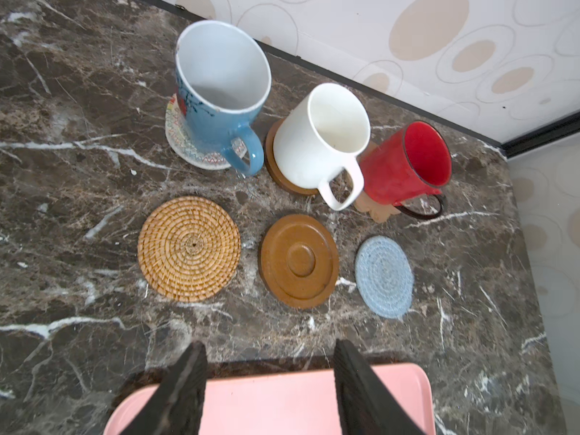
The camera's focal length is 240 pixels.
- Determine whether the rattan coaster at (188, 249) is within 100 mm of the end-effector fingertips.
= no
